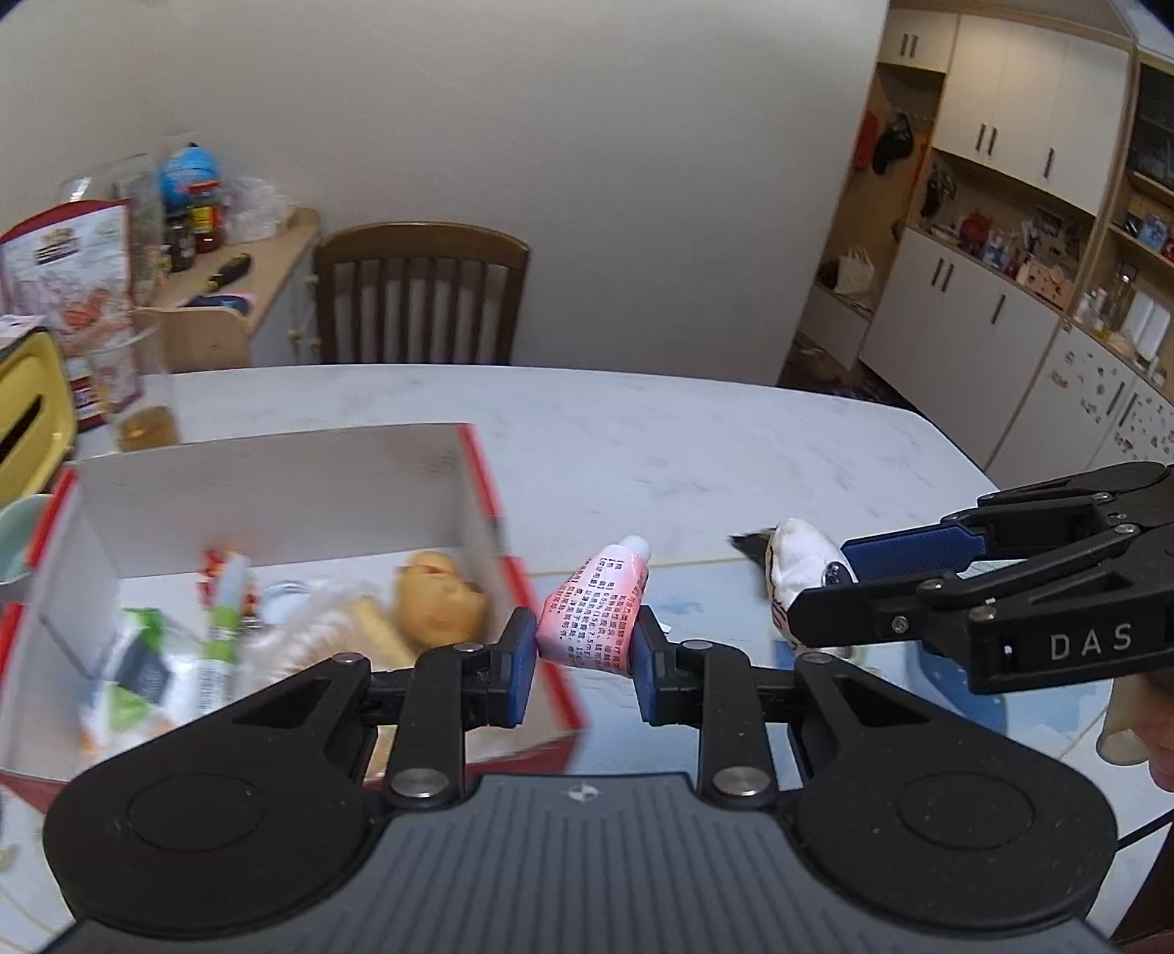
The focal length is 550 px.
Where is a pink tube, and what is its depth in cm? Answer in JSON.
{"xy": [588, 617], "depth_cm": 14.5}
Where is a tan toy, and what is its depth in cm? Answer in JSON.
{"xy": [442, 607], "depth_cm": 28.8}
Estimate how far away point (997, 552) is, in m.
0.159
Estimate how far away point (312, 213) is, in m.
0.931
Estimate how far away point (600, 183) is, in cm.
109.0
